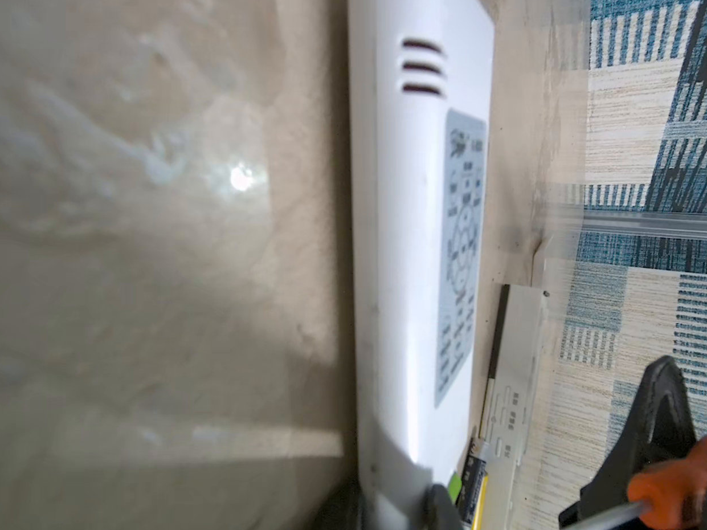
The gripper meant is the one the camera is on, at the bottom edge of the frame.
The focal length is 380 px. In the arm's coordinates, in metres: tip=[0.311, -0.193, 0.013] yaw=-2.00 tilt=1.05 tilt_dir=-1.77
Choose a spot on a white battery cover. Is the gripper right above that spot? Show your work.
White battery cover: pixel (514, 372)
Where the gripper would land: (354, 493)
Error right in the image ≈ 0.134 m
Error up in the image ≈ -0.024 m, after correcting for the viewing angle (in raw pixels, the point is above the landing spot)
Image right, in the arm's axes = (cos(yaw), sin(yaw)) = (cos(-2.00), sin(-2.00)) = (-0.416, -0.909)
Image up, in the arm's axes = (-sin(yaw), cos(yaw)) = (0.909, -0.416)
Move = error right · image right + error up · image up = 0.134 · (-0.416, -0.909) + (-0.024) · (0.909, -0.416) = (-0.078, -0.112) m
Target = tip + move = (0.311, -0.193) + (-0.078, -0.112) = (0.233, -0.305) m
Distance to move = √((-0.078)² + (-0.112)²) = 0.136 m
Lined up (within 0.02 m)? 0.136 ≥ 0.02, so no
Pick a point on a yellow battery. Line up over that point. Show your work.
Yellow battery: pixel (475, 472)
Where the gripper would land: (354, 493)
Error right in the image ≈ 0.098 m
Error up in the image ≈ -0.063 m, after correcting for the viewing angle (in raw pixels, the point is above the landing spot)
Image right, in the arm's axes = (cos(yaw), sin(yaw)) = (cos(-2.00), sin(-2.00)) = (-0.416, -0.909)
Image up, in the arm's axes = (-sin(yaw), cos(yaw)) = (0.909, -0.416)
Move = error right · image right + error up · image up = 0.098 · (-0.416, -0.909) + (-0.063) · (0.909, -0.416) = (-0.098, -0.063) m
Target = tip + move = (0.311, -0.193) + (-0.098, -0.063) = (0.213, -0.256) m
Distance to move = √((-0.098)² + (-0.063)²) = 0.117 m
Lined up already (within 0.02 m)? 0.117 ≥ 0.02, so no
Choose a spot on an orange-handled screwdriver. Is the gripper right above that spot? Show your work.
Orange-handled screwdriver: pixel (670, 482)
Where the gripper would land: (354, 493)
Error right in the image ≈ 0.098 m
Error up in the image ≈ -0.036 m, after correcting for the viewing angle (in raw pixels, the point is above the landing spot)
Image right, in the arm's axes = (cos(yaw), sin(yaw)) = (cos(-2.00), sin(-2.00)) = (-0.416, -0.909)
Image up, in the arm's axes = (-sin(yaw), cos(yaw)) = (0.909, -0.416)
Move = error right · image right + error up · image up = 0.098 · (-0.416, -0.909) + (-0.036) · (0.909, -0.416) = (-0.073, -0.074) m
Target = tip + move = (0.311, -0.193) + (-0.073, -0.074) = (0.238, -0.267) m
Distance to move = √((-0.073)² + (-0.074)²) = 0.104 m
Lined up (within 0.02 m)? 0.104 ≥ 0.02, so no
